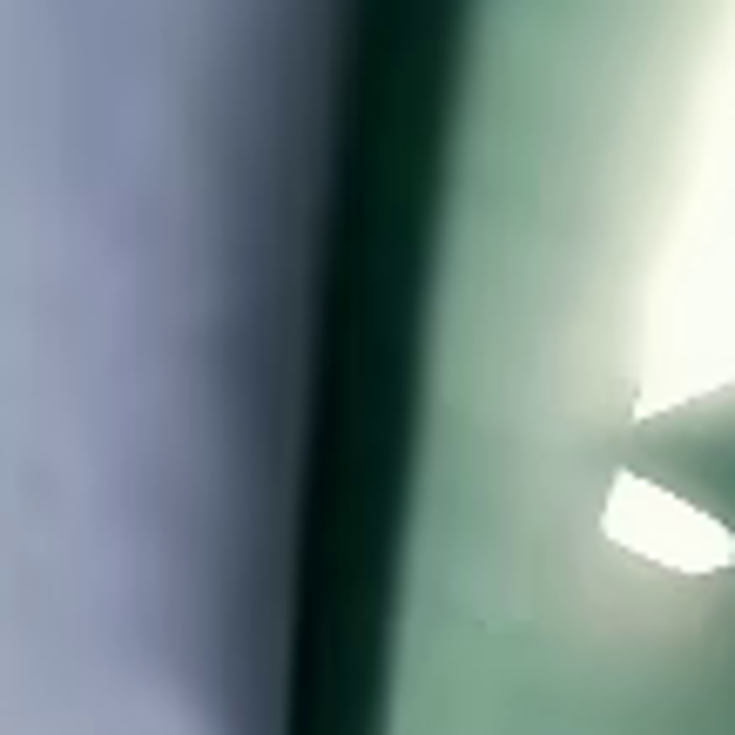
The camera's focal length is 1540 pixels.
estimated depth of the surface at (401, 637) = 19.4 cm
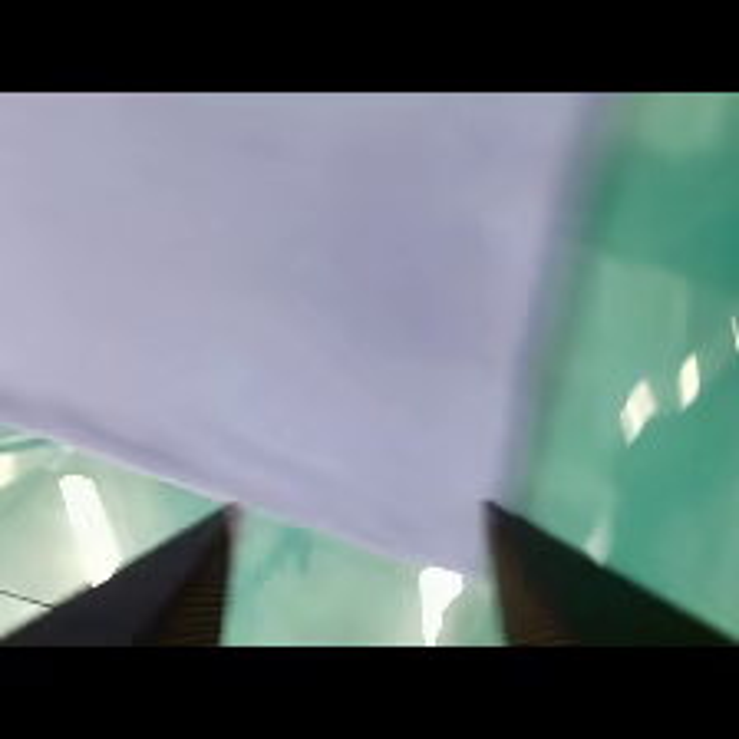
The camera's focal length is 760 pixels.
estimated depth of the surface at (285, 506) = 33.2 cm
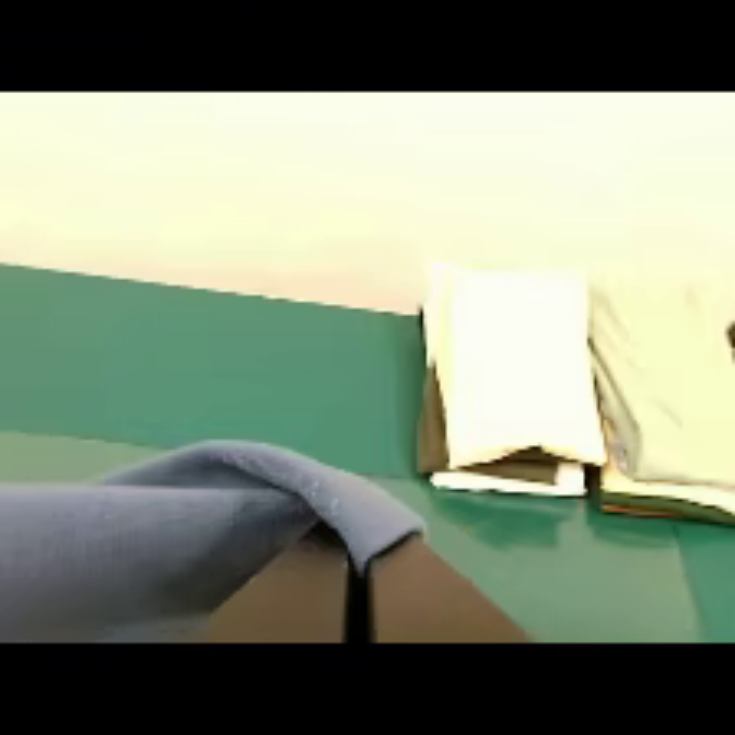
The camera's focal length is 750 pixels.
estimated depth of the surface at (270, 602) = 11.6 cm
